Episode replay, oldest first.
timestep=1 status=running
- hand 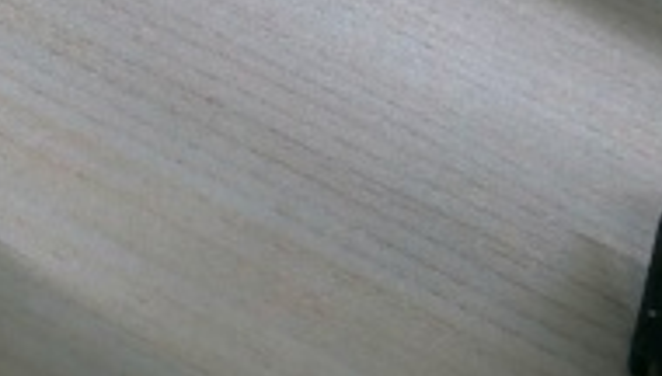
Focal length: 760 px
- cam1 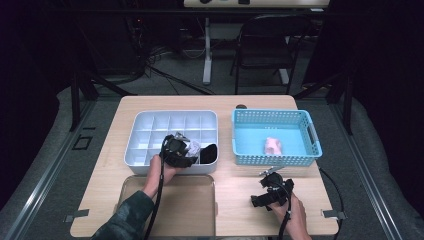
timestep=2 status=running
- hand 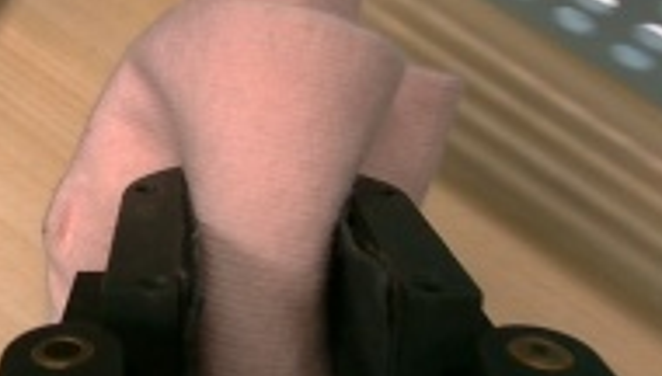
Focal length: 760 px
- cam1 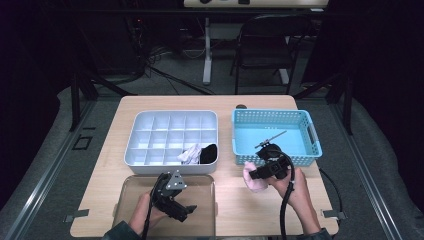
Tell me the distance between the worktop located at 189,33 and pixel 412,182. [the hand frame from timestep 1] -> I'd say 3.6 cm.
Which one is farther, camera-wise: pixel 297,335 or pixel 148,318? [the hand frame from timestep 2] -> Pixel 297,335, I'd say.
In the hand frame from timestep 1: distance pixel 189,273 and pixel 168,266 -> It's about 0.3 cm.
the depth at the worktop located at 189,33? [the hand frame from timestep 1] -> The camera is 10.1 cm from the worktop located at 189,33.
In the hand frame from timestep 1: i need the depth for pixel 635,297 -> Roughly 10.6 cm.
